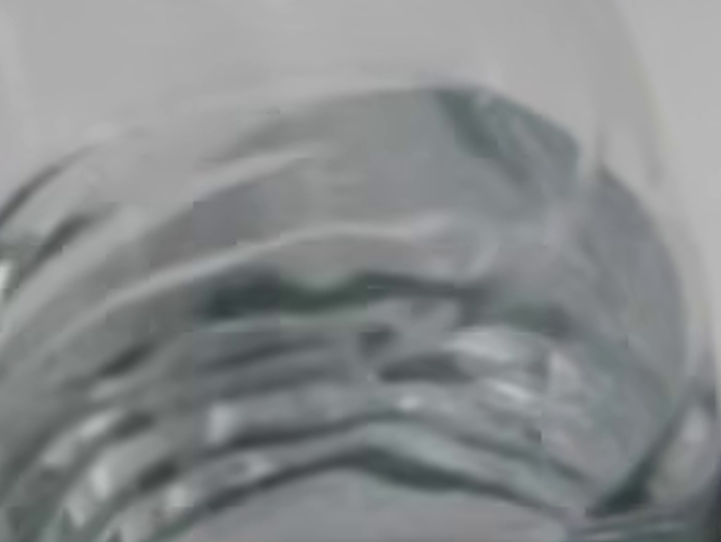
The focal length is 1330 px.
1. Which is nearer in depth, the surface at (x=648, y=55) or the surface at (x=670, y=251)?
the surface at (x=670, y=251)
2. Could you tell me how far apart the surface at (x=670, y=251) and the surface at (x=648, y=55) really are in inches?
3.5in
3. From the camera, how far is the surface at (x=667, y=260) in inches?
10.4in
